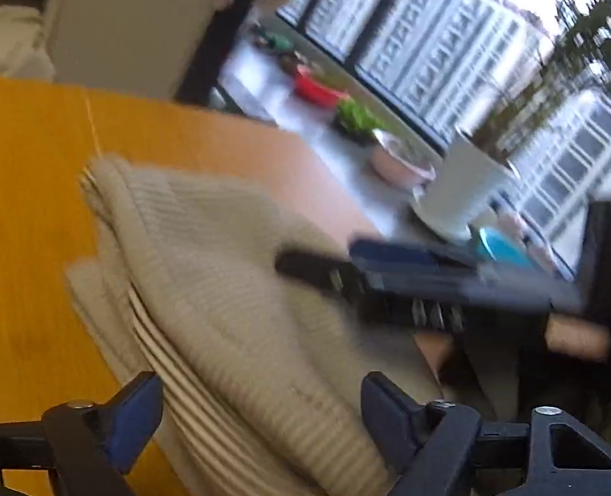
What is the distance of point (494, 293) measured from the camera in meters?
0.21

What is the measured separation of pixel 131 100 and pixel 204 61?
1009 mm

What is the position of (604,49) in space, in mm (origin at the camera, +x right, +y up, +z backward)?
(1200, 788, -1522)

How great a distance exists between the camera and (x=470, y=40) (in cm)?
240.2

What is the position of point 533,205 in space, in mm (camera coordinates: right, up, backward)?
(1108, 212, -2142)

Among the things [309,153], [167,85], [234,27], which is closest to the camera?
[309,153]

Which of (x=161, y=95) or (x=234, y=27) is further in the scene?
(x=234, y=27)

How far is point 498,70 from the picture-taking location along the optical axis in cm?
229.6

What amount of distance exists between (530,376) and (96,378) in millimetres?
211

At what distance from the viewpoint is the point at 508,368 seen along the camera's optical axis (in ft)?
0.71

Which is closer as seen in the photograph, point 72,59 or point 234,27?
point 72,59

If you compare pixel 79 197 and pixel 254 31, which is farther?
pixel 254 31

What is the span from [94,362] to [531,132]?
193.9 cm

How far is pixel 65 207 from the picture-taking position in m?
0.28

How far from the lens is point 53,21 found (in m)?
0.59

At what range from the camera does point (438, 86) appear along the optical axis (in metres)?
2.60

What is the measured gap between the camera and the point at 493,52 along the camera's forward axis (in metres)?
2.31

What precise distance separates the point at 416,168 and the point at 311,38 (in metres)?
1.66

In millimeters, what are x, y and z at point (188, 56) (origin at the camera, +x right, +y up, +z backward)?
(-189, 322, -741)

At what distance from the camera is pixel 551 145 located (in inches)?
80.50

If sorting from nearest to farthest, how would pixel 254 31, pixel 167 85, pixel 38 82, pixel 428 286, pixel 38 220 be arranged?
pixel 428 286, pixel 38 220, pixel 38 82, pixel 167 85, pixel 254 31

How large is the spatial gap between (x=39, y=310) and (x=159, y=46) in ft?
1.99

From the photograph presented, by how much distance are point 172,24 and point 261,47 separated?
108.31 inches
